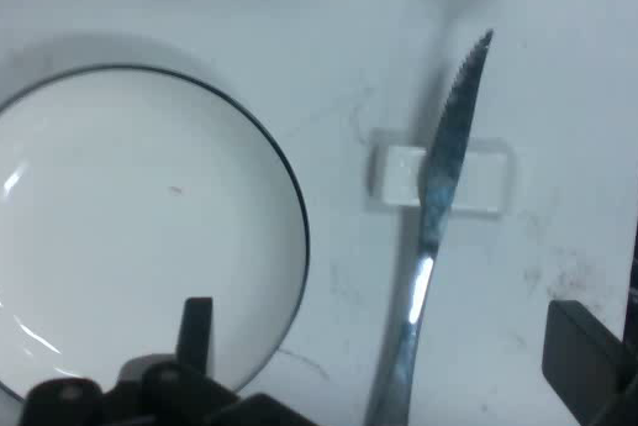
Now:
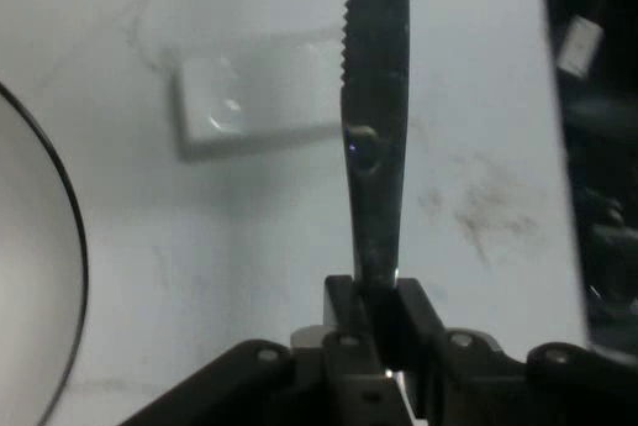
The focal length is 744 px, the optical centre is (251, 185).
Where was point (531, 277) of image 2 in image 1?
hidden
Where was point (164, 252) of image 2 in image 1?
[339, 270]
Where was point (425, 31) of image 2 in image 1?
[558, 156]
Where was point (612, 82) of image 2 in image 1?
out of view
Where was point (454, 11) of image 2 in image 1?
[583, 147]
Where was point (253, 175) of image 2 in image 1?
[412, 231]
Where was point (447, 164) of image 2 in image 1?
[550, 253]
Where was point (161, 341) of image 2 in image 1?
[323, 329]
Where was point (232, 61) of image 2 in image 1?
[422, 154]
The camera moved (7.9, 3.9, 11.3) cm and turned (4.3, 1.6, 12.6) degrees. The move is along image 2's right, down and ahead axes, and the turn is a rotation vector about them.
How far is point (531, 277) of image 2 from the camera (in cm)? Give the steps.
Same point in image 1: hidden, so can't triangulate
Depth ~ 28.5 cm
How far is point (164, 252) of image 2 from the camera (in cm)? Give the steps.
Same point in image 1: (339, 270)
Lens distortion: small
Without the rotation = (339, 270) rotated by (-4.3, -1.6, -12.6) degrees = (342, 307)
Shift in x = 342 - 164 = 178 px
Pixels from centre = 342 - 251 = 91 px
Depth = (focal length * move right - pixels from centre * move ahead) / shift = (744 * 7.9 - 91 * 11.3) / 178 = (5877.6 - 1028.3) / 178 = 4849.3 / 178 = 27.2 cm
